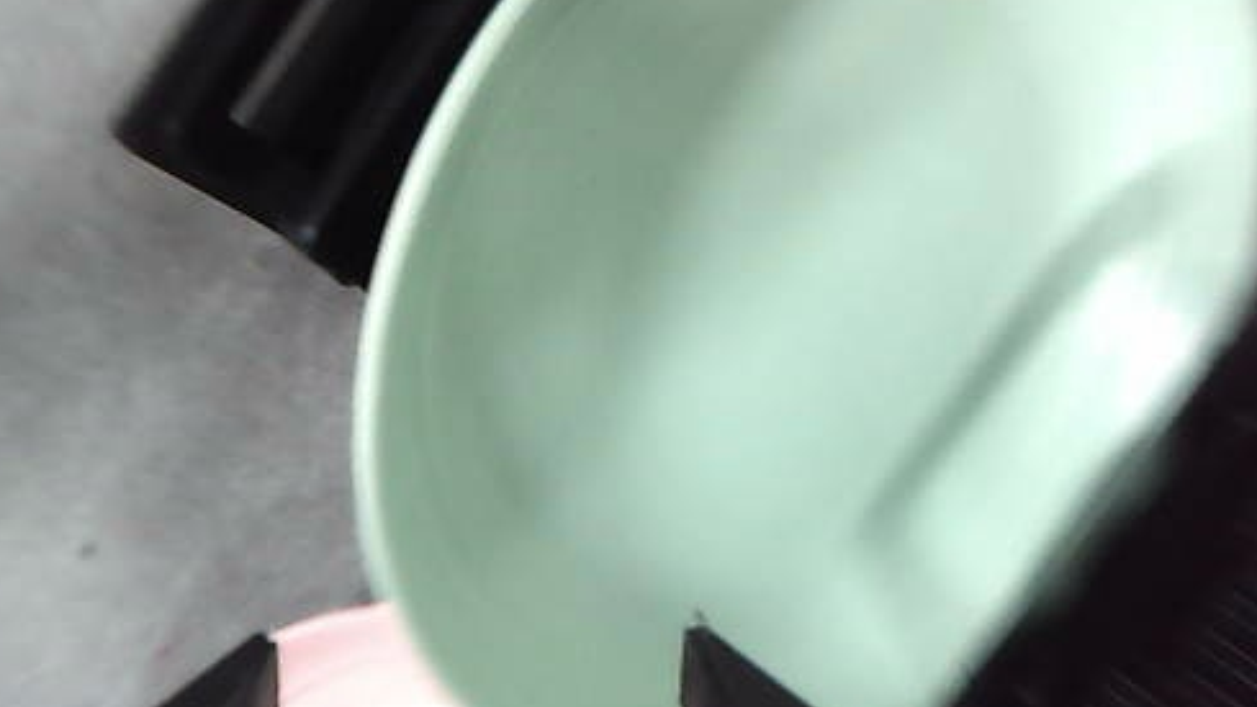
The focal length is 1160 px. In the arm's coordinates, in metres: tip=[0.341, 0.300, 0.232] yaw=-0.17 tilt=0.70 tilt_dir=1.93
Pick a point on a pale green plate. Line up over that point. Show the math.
Pale green plate: at (826, 227)
Spot straight below the gripper: (765, 662)
Offset right in the image ≈ 0.028 m
Offset up in the image ≈ 0.085 m
Image right, in the arm's axes = (cos(yaw), sin(yaw)) = (cos(-0.17), sin(-0.17)) = (0.986, -0.169)
Image up, in the arm's axes = (-sin(yaw), cos(yaw)) = (0.169, 0.986)
Move = offset right × image right + offset up × image up = 0.028 × (0.986, -0.169) + 0.085 × (0.169, 0.986) = (0.042, 0.079) m
Target = tip + move = (0.341, 0.300) + (0.042, 0.079) = (0.383, 0.379) m
Distance to move = √(0.042² + 0.079²) = 0.089 m
Lined up already (within 0.02 m)? 0.089 ≥ 0.02, so no
